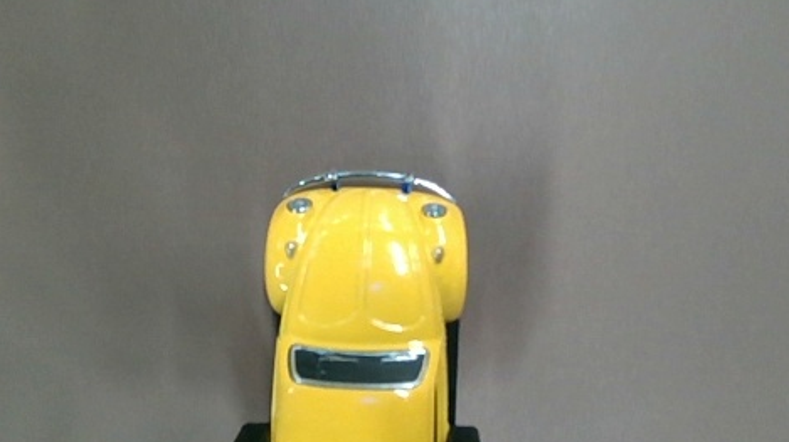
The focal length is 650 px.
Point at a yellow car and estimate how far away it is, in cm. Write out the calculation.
Position in the image: (365, 247)
Opposite edges: (273, 395), (448, 395)
Size in the image = 448 − 273 = 175 px
Actual size ≈ 3.8 cm
Distance = focal length × actual size ÷ size in the image = 650 × 3.8 ÷ 175 = 14.1 cm
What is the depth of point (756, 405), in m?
0.177
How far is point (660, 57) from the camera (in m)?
0.170
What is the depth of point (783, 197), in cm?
17.4
